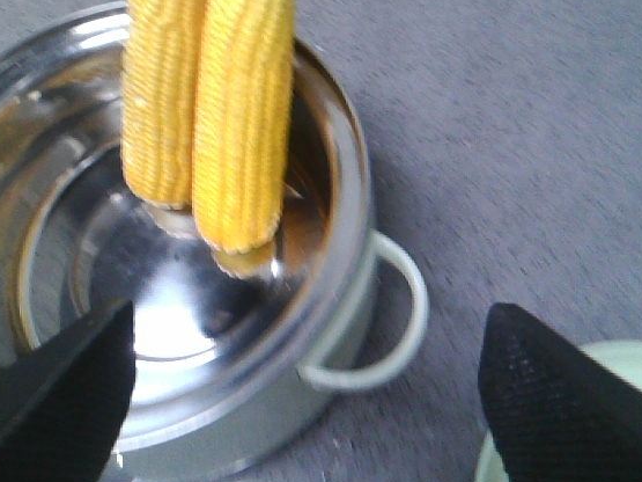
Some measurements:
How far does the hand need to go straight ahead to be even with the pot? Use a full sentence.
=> The approach depth from the fingertips to the pot is about 20.7 cm.
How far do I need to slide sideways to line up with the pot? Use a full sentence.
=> The lateral move that lines the hand up with the pot is 16.4 cm to the left.
